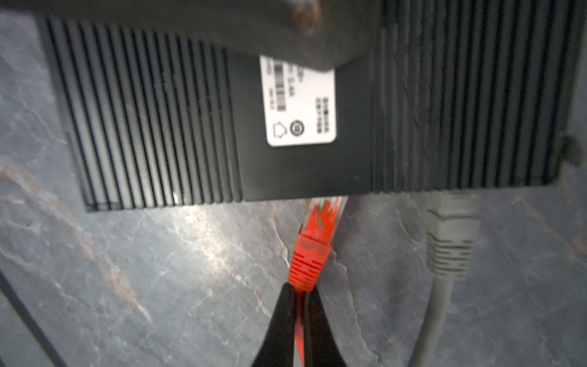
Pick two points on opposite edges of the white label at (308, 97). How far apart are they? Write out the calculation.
Actual size ≈ 1.9 cm
Edge pixels: (263, 101), (335, 96)
Apparent size = sqrt((335 - 263)^2 + (101 - 96)^2) = 72 px
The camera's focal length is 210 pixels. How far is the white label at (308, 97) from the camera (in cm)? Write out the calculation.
Depth = focal length * actual size / apparent size = 210 * 1.9 / 72 = 5.5 cm
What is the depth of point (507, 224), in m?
0.09
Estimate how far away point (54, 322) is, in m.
0.11
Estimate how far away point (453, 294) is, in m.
0.10
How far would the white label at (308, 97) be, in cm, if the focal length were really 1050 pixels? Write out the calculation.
Depth = focal length * actual size / apparent size = 1050 * 1.9 / 72 = 27.7 cm
